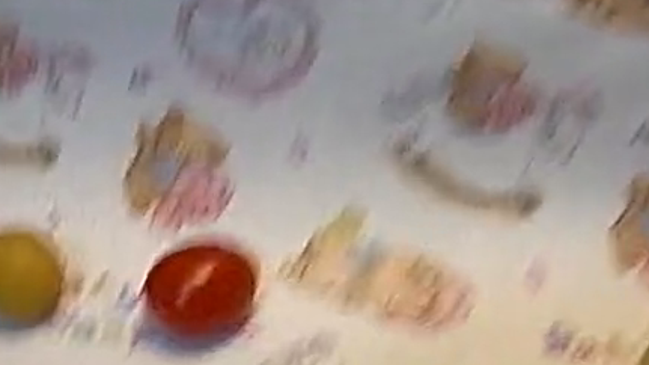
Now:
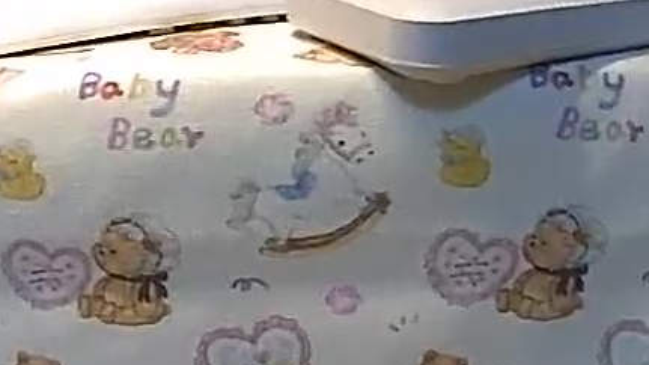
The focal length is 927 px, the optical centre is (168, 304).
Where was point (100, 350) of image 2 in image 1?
[581, 56]
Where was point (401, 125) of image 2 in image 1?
out of view
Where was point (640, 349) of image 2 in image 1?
out of view
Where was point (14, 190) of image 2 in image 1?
out of view
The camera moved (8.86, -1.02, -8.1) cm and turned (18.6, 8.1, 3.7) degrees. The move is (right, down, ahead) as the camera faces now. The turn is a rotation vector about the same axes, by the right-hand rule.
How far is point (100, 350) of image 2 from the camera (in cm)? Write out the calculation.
Match in image 1: (581, 56)
Lens distortion: too large to triangulate
Estimated depth ≈ 30.0 cm
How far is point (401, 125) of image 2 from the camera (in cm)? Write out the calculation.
Match in image 1: out of view, so can't triangulate
Estimated depth ≈ 25.5 cm
